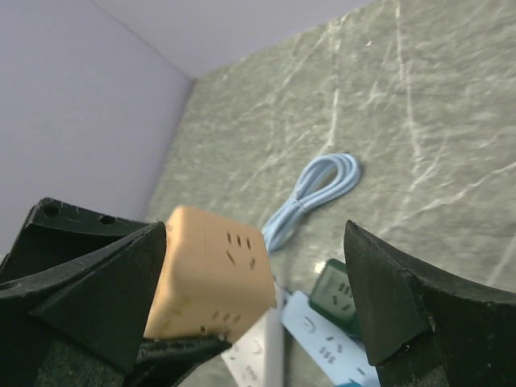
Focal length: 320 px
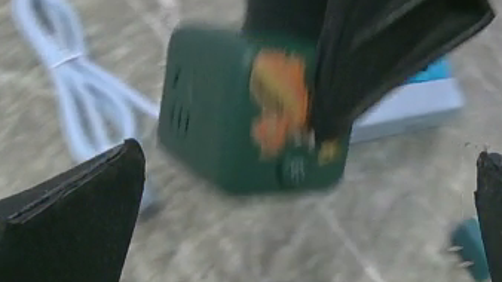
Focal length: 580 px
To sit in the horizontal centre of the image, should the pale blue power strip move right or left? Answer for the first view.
left
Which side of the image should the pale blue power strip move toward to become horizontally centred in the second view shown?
left
